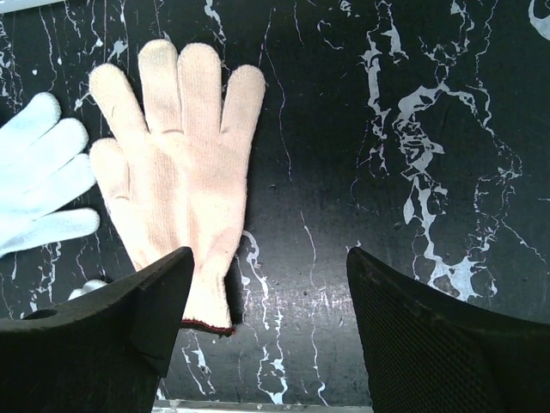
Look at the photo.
sideways move needed to align with the plain white knit glove at (46, 172)? -> Should be 18.9 cm left.
sideways move needed to align with the cream glove at (170, 175)? -> Should be 7.5 cm left.
Along the approach vector, what's the offset from the TCP to the cream glove at (170, 175)? -> Around 9.8 cm to go.
How far ahead of your fingertips is the plain white knit glove at (46, 172), counting only the way the gripper faces? -> About 12.2 cm, forward only.
